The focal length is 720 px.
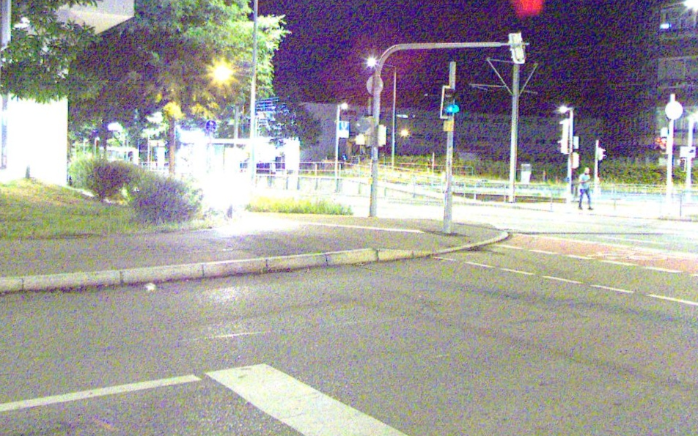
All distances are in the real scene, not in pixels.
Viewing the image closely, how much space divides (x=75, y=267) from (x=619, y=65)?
7866 cm

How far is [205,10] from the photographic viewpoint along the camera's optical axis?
30449 mm

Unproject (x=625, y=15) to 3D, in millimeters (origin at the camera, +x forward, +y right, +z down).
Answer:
(74599, 26207, -18961)

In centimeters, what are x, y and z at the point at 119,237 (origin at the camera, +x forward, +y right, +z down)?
(959, -314, 28)

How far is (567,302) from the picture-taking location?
8024 mm

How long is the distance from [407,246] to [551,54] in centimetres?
3074

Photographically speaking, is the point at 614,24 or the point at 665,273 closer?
the point at 665,273

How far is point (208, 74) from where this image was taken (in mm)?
30729

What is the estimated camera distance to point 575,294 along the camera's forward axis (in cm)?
852

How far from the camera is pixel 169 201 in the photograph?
39.4ft

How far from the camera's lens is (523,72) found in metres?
40.7

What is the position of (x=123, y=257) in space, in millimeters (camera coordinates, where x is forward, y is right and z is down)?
(8284, -2667, 470)

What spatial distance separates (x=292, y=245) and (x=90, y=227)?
298 cm

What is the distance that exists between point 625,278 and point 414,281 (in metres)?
2.86

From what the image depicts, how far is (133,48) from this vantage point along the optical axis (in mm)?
34113

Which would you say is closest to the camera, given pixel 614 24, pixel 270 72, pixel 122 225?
pixel 122 225

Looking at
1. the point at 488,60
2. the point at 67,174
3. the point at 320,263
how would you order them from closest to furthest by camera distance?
the point at 320,263
the point at 67,174
the point at 488,60

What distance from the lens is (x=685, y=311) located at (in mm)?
8015

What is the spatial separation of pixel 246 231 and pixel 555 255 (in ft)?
15.8

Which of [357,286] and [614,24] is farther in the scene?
[614,24]

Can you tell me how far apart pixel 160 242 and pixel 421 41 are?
15806 millimetres

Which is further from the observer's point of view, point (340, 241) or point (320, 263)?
point (340, 241)

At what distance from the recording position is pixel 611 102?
85883mm
